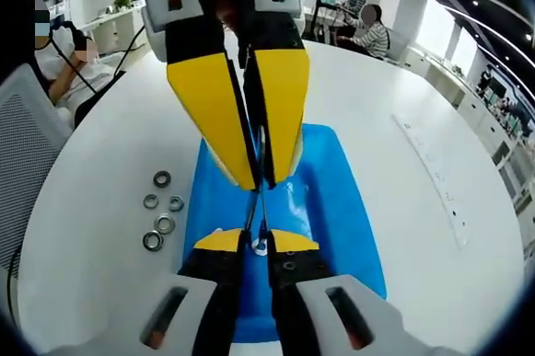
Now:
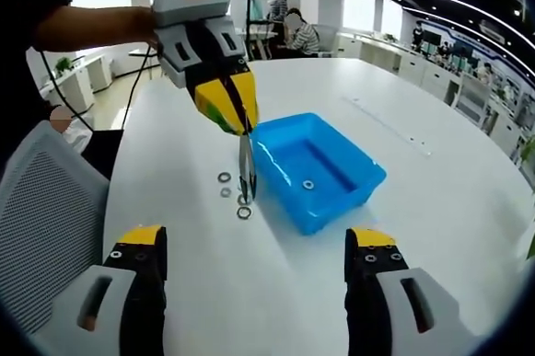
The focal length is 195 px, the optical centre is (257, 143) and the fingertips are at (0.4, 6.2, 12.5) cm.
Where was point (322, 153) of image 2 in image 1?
[318, 192]
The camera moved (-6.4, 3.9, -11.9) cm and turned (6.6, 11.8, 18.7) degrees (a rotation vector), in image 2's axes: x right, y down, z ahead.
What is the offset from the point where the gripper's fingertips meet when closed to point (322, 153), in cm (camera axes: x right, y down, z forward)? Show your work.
Match in image 1: (318, 192)
Lens distortion: small
With the camera's turn undone = (318, 192) rotated by (-6.6, -11.8, -18.7) degrees = (293, 198)
Disparity in y = 198 − 153 = 45 px
Pixels from centre = 198 − 143 = 55 px
Depth = (focal length × move down − pixels from centre × move ahead) ÷ disparity = (195 × 3.9 − 55 × (-11.9)) ÷ 45 = (760.5 − (-654.5)) ÷ 45 = 1415 ÷ 45 = 31.4 cm
Right of the camera ≈ 10.8 cm
Down from the camera ≈ 1.6 cm
Offset = (right, down, depth) − fingertips = (10.8, 1.6, 31.4) − (0.4, 6.2, 12.5) = (10.4, -4.6, 18.9) cm
Would the fingertips close on that exact spot? no
